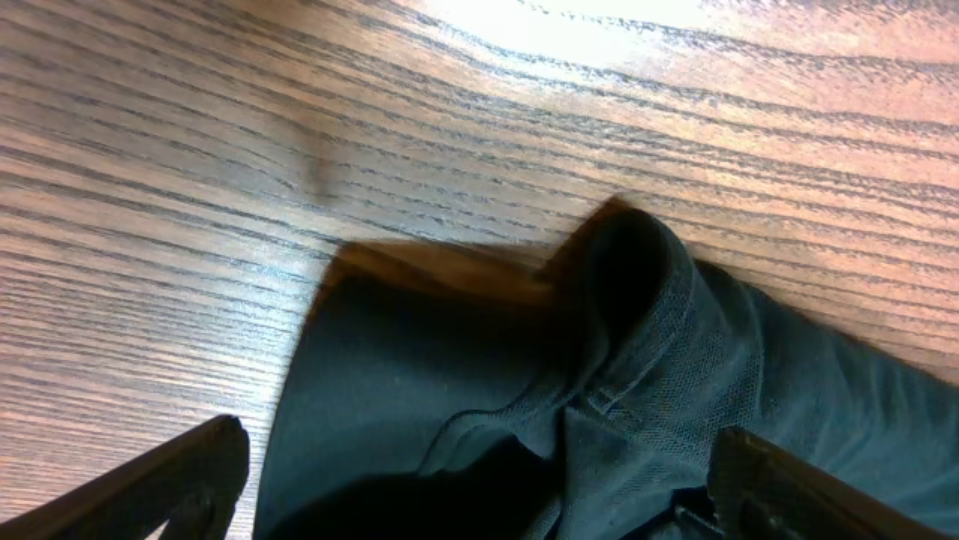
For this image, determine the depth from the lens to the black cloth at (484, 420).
148 mm
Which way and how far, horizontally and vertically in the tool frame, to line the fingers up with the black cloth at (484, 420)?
1 mm to the right and 33 mm down
